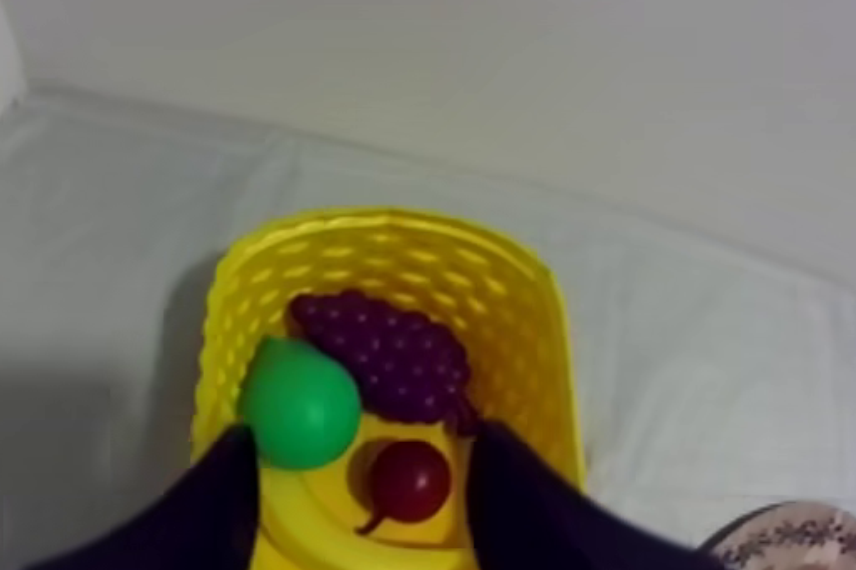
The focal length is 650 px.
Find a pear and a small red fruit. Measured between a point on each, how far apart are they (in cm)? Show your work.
Pear: at (297, 405), depth ≈ 35.0 cm
Small red fruit: at (411, 477), depth ≈ 36.5 cm
Difference across the image ≈ 7.9 cm
Depth difference = 36.5 − 35.0 = 1.5 cm
Distance = √(difference across the image² + depth difference²) = √(7.9² + 1.5²) = 8.0 cm
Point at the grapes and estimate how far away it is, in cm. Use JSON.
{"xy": [391, 354], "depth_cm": 39.3}
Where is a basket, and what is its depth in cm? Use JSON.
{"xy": [526, 320], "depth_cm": 37.8}
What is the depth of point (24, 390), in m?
0.405
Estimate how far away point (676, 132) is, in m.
0.458
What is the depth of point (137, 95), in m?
0.534
